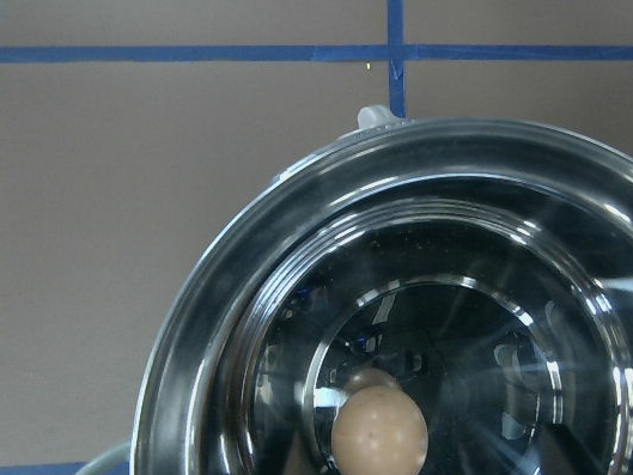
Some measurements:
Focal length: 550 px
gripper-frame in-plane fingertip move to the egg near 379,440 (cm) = 1.0 left, 2.9 down
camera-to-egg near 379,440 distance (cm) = 23.3
